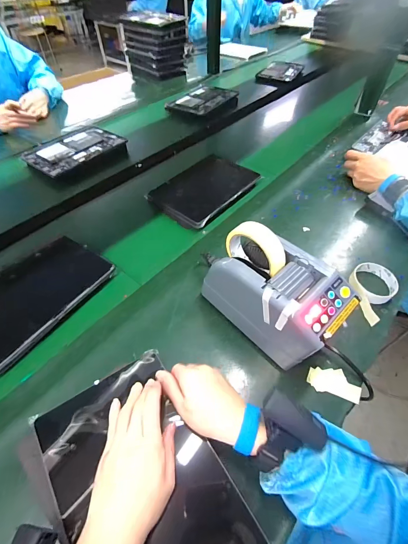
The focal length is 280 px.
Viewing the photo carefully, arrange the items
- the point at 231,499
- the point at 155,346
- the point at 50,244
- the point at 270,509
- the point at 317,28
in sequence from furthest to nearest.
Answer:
the point at 317,28
the point at 50,244
the point at 155,346
the point at 270,509
the point at 231,499

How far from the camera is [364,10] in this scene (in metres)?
1.682

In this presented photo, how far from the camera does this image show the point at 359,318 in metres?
0.508

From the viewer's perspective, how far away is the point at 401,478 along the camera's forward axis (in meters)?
0.293

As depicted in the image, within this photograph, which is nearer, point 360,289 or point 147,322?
point 147,322

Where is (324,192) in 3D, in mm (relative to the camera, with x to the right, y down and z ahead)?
(320, -210, 743)

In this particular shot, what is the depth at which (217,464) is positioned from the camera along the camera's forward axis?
326 millimetres

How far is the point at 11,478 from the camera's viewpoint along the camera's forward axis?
33.6 centimetres

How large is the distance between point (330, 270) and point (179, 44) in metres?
1.333

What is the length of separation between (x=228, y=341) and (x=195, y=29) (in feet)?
6.809

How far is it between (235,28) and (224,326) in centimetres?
217.9

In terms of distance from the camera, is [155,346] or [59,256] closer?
[155,346]

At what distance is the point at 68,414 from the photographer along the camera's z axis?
1.163 feet

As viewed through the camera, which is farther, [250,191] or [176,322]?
[250,191]

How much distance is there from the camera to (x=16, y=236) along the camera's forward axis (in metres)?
0.639

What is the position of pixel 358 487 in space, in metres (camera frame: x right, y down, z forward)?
(0.158, 0.221, 0.283)

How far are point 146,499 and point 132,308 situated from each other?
263 mm

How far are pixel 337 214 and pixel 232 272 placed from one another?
1.386ft

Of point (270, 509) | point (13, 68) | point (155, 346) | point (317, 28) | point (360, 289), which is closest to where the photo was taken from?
point (270, 509)

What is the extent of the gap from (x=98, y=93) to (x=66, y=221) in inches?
42.04

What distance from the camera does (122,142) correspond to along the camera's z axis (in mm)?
853

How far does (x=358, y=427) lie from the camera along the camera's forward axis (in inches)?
41.52

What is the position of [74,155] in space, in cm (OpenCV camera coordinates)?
(-36.0, -32.3, 79.5)
